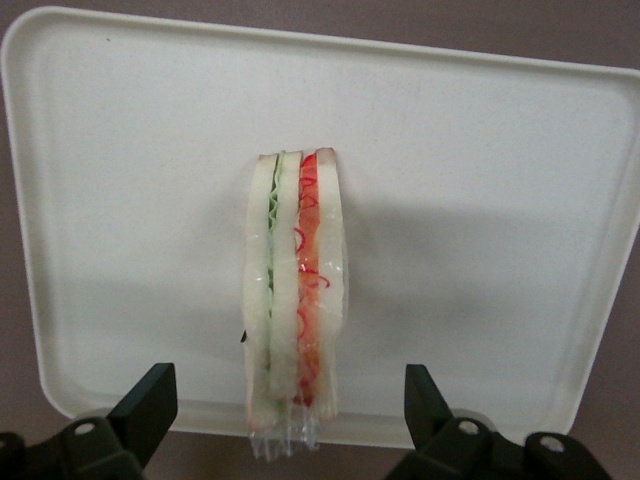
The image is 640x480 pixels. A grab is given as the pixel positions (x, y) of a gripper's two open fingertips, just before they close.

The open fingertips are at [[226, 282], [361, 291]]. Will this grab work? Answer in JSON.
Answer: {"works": true}

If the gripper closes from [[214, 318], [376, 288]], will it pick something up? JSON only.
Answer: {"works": true}

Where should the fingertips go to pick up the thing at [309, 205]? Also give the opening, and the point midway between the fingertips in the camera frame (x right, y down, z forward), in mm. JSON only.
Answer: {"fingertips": [[225, 291], [365, 290]], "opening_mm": 70, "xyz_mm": [-14, 23, 194]}

